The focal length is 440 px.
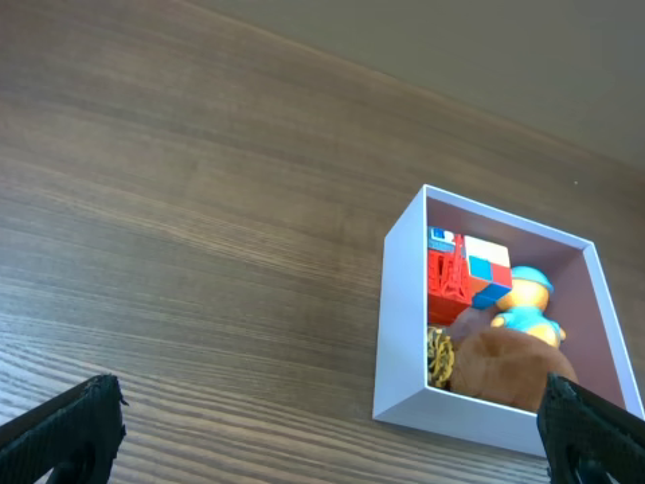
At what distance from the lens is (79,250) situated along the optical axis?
0.362 m

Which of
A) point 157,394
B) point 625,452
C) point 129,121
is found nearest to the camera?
point 625,452

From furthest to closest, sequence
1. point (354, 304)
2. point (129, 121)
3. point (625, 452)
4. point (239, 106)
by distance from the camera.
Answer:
point (239, 106) > point (129, 121) > point (354, 304) > point (625, 452)

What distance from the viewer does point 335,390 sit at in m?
0.361

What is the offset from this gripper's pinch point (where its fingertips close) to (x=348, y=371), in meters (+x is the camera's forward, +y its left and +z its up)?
(0.278, -0.021, -0.077)

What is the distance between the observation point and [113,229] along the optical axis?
0.382m

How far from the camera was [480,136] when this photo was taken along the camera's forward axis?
0.632 m

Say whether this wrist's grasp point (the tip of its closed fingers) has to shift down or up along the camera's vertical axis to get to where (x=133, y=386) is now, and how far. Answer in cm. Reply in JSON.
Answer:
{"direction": "down", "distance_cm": 7.1}

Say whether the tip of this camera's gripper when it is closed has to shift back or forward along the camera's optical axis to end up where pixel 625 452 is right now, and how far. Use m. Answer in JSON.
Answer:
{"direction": "back", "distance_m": 0.028}

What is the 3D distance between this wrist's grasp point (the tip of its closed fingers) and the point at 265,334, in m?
0.282

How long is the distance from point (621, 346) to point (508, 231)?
0.138 metres

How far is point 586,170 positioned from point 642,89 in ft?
0.434

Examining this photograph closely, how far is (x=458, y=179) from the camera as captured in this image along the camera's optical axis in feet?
1.848

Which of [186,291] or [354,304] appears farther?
[354,304]

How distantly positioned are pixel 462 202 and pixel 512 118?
0.365 meters

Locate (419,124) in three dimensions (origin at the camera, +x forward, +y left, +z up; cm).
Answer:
(60.4, -13.6, 16.3)

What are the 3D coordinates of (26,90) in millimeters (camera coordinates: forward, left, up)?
(436, 294, 150)

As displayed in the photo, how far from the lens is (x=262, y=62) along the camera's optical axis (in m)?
0.575

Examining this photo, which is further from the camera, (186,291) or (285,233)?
(285,233)

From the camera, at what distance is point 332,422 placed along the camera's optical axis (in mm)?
346

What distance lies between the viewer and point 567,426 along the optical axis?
0.083 m

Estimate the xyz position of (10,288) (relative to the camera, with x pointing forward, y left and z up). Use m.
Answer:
(0.330, 0.234, -0.035)

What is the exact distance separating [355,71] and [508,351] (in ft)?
1.471

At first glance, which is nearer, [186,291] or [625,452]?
[625,452]

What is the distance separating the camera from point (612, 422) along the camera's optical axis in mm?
70

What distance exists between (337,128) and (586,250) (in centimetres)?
31.1

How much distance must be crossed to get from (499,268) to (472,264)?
0.031m
